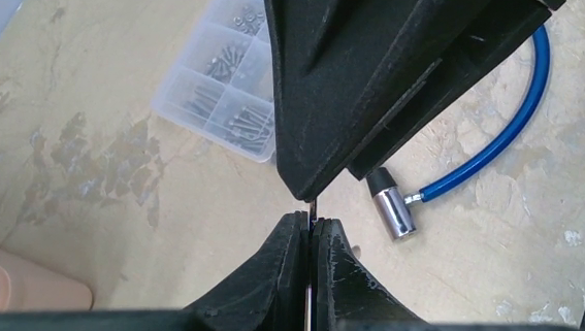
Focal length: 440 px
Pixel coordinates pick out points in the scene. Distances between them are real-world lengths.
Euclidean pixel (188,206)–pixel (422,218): 218 millimeters
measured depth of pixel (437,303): 338 millimeters
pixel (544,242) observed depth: 324 millimeters
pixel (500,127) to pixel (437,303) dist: 154 millimeters
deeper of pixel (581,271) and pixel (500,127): pixel (500,127)
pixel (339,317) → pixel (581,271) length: 323 millimeters
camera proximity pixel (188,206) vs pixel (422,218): pixel (422,218)
